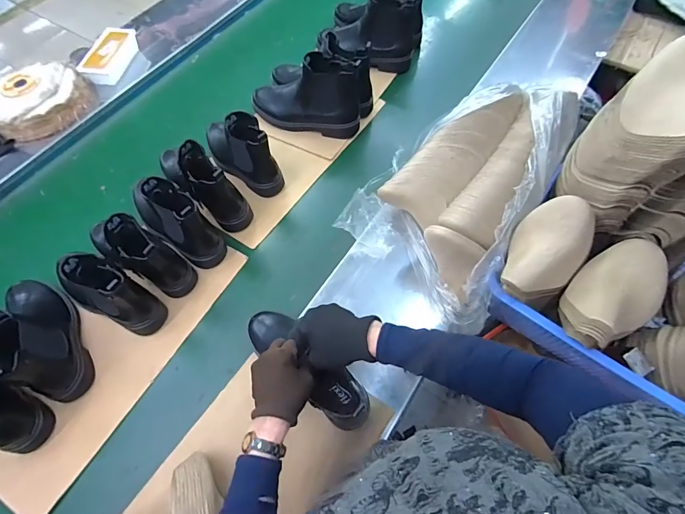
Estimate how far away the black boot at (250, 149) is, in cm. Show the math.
Endpoints: (227, 115), (273, 196)
Actual size ≈ 20.2 cm
Size in the image = √((273 − 227)² + (196 − 115)²) = 93 px
Focal length ≈ 380 px
Depth = focal length × actual size / size in the image = 380 × 20.2 / 93 = 82.5 cm
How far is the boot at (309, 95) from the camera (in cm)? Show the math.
Endpoints: (252, 96), (359, 96)
Actual size ≈ 24.5 cm
Size in the image = 359 − 252 = 107 px
Depth = focal length × actual size / size in the image = 380 × 24.5 / 107 = 87.0 cm
